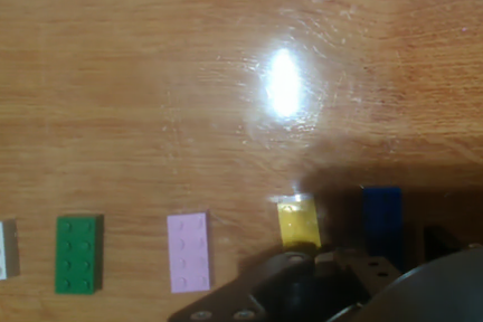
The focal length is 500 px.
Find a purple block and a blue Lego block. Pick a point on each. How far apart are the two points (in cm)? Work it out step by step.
Purple block: pixel (185, 225), depth ≈ 21.3 cm
Blue Lego block: pixel (384, 197), depth ≈ 21.5 cm
Gap across the image ≈ 8.5 cm
Depth gap = 21.5 - 21.3 = 0.2 cm
Total distance = √(gap across the image² + depth gap²) = √(8.5² + 0.2²) = 8.5 cm
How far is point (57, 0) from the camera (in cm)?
22.3
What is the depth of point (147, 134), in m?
0.22
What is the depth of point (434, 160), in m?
0.22
